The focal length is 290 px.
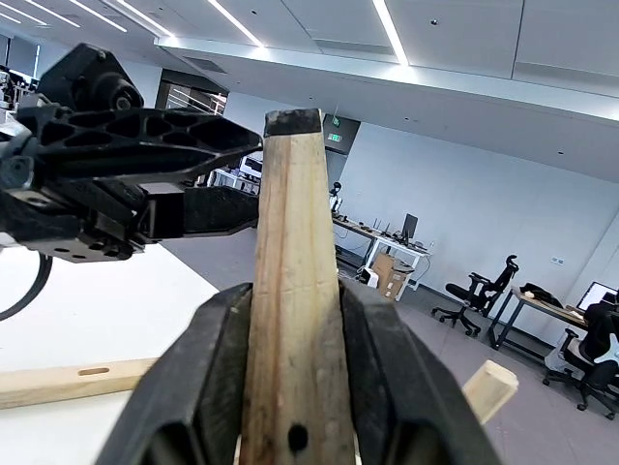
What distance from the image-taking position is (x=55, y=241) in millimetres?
143

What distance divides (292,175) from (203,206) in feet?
0.32

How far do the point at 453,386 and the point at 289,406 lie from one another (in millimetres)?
38

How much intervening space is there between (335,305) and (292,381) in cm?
2.3

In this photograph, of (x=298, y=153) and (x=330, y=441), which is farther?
(x=298, y=153)

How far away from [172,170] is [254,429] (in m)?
0.09

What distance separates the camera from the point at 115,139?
0.10m

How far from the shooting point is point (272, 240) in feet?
0.30

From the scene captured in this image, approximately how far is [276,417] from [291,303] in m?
0.03

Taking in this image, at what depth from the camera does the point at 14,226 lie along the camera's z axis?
0.462 feet

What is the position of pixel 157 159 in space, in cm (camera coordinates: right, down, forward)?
(-5.0, -3.4, 10.0)

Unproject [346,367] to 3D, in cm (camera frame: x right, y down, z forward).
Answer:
(1.1, 2.9, 7.6)

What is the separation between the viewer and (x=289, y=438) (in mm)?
70

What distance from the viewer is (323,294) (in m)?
0.09

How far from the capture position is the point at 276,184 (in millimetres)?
101

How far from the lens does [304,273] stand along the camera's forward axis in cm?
8.7

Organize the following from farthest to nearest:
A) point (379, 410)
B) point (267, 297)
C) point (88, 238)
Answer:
point (88, 238) → point (267, 297) → point (379, 410)

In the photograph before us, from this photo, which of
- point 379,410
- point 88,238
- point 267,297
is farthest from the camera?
point 88,238

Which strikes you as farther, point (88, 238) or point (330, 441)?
point (88, 238)

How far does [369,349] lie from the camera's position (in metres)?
0.07

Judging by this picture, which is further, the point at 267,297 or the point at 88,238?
the point at 88,238

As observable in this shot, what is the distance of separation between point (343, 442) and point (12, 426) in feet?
1.16

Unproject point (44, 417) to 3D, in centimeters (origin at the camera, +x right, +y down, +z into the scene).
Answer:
(-25.1, 15.3, 27.7)
